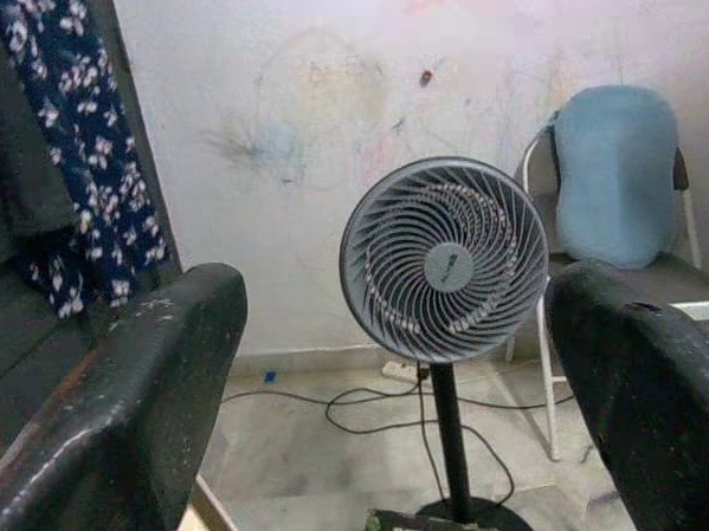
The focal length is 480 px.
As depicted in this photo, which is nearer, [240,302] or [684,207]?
[240,302]

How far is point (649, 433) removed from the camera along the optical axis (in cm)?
6.7

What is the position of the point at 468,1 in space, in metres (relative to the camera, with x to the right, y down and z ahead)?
(0.263, -0.611, 1.103)

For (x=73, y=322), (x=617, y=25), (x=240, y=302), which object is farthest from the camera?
(x=617, y=25)

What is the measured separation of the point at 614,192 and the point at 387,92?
591mm

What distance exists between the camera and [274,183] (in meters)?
1.26

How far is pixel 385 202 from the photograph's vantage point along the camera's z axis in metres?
0.56

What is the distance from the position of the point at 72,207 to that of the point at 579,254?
106.2cm

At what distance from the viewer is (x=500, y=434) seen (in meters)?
1.16

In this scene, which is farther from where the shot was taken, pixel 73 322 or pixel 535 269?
pixel 73 322

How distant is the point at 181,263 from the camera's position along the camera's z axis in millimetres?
1338

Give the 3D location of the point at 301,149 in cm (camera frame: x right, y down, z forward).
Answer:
(-13.4, -29.3, 122.8)

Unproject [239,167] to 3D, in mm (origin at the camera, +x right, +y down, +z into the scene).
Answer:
(-292, -251, 1243)

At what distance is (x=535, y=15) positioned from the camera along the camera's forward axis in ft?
3.65

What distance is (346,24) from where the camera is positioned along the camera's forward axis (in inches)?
44.16

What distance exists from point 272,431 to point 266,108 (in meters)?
0.81

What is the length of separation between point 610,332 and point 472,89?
121.0 centimetres

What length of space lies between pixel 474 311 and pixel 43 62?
2.409 ft

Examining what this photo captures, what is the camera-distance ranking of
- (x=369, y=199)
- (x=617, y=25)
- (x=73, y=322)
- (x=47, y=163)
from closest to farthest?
1. (x=369, y=199)
2. (x=47, y=163)
3. (x=73, y=322)
4. (x=617, y=25)

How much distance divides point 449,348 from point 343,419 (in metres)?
0.72

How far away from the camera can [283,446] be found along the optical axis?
3.868 feet

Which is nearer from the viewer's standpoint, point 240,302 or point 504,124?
point 240,302

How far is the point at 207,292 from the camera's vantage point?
0.268 ft
